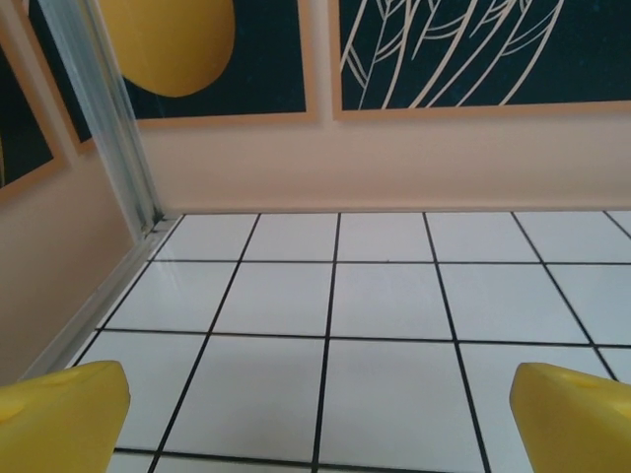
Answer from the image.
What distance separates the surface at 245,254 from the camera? 42.0 centimetres.
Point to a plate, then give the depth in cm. Not found.
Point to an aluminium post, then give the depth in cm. 113,118, 46.3 centimetres
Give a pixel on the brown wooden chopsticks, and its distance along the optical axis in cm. Not in view.
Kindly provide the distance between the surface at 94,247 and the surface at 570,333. 48.0 centimetres.
